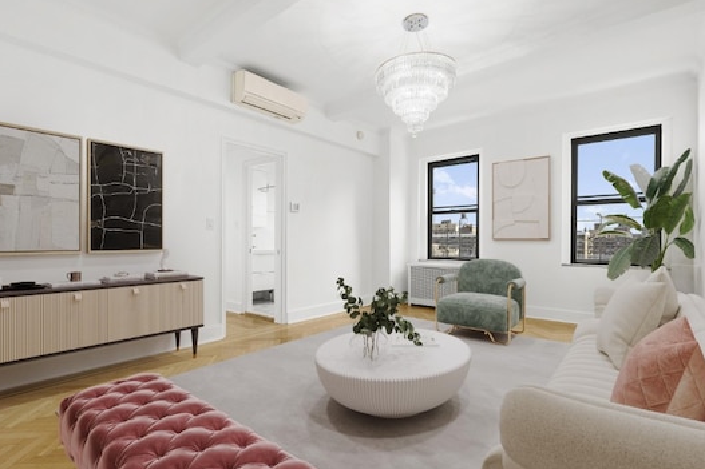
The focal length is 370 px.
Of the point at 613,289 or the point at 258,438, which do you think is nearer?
the point at 258,438

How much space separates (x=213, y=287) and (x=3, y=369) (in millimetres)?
1818

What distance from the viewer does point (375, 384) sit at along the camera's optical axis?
6.81ft

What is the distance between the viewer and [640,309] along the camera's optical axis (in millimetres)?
2068

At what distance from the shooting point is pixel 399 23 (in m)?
3.27

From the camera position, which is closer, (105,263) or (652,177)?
(105,263)

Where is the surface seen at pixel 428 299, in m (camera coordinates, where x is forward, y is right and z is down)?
(5.99, 1.19, 1.05)

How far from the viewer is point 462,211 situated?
6197 millimetres

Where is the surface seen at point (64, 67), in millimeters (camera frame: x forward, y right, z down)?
(2989, -2380, -1376)

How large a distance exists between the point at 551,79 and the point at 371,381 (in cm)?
416

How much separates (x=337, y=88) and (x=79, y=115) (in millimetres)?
2805

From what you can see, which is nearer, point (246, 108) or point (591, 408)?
point (591, 408)

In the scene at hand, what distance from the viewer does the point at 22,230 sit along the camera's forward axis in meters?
2.70

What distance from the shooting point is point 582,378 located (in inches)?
73.3

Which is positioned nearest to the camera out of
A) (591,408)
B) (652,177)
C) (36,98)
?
(591,408)

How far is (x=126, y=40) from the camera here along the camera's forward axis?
3.25 m

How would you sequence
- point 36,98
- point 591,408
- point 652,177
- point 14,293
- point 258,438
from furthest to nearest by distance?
point 652,177 → point 36,98 → point 14,293 → point 258,438 → point 591,408

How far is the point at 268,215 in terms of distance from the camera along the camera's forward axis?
6.48 metres

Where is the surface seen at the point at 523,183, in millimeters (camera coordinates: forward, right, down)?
(5355, 2346, -691)

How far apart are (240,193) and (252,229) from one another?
0.61 m

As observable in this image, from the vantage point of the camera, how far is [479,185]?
5.91 metres

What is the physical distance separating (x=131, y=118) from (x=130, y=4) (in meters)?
0.92

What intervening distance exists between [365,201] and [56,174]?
170 inches
